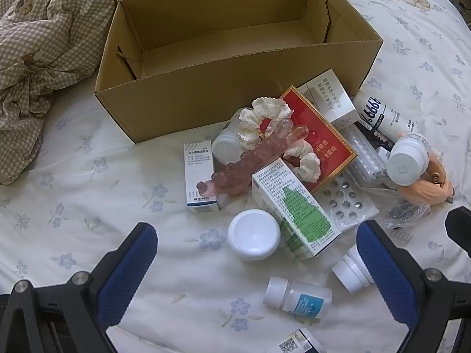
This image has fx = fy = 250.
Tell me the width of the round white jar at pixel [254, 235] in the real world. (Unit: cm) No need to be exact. 4 cm
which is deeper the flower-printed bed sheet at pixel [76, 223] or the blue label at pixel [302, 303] The flower-printed bed sheet
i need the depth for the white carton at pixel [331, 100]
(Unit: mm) 215 mm
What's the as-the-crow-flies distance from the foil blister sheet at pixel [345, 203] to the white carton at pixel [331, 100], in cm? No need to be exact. 9 cm
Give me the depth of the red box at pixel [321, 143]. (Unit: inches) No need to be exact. 7 in
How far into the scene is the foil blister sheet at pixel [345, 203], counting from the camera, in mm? 208 mm
